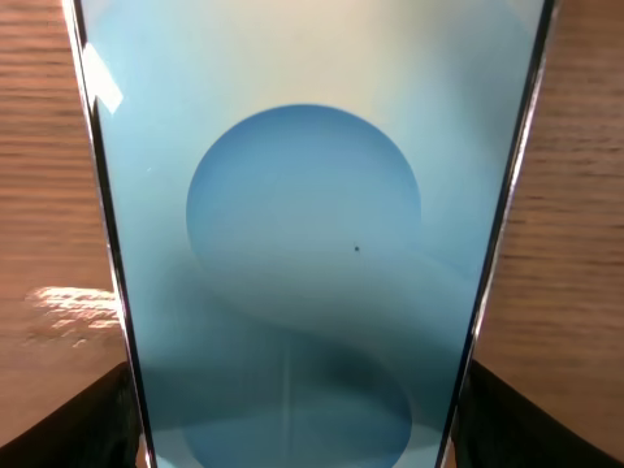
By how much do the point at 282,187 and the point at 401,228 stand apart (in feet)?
0.075

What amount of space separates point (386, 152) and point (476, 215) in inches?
0.81

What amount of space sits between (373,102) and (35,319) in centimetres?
10.2

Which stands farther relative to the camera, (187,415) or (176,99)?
(187,415)

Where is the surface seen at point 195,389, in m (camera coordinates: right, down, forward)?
(-0.025, 0.034, 0.090)

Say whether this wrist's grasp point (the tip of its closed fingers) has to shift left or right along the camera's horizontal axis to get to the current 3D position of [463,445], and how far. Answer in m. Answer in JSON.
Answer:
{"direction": "right", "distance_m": 0.034}

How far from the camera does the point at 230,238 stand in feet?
0.256

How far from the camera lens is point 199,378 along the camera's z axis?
0.089 m

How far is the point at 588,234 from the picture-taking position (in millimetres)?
101

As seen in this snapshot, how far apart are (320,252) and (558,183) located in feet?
0.189

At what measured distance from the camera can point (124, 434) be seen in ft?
0.257

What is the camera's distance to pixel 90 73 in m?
0.067

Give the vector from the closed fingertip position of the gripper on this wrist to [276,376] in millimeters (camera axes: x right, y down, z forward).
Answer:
(-3, -4, -5)

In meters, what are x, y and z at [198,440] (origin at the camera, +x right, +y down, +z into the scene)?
(-0.026, 0.047, 0.095)

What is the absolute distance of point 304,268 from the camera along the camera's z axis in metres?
0.080

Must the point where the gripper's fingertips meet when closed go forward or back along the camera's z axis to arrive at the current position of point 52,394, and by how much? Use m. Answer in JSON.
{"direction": "forward", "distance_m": 0.025}

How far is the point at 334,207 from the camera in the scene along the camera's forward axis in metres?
0.076

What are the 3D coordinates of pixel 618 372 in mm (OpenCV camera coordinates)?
(86, 39, 121)

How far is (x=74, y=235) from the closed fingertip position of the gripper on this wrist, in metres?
0.062

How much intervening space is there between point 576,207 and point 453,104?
0.160 feet

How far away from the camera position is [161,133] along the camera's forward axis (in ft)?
0.232

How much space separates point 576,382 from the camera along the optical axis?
0.401 feet

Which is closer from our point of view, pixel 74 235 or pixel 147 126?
pixel 147 126

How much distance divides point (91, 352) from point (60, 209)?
43 millimetres
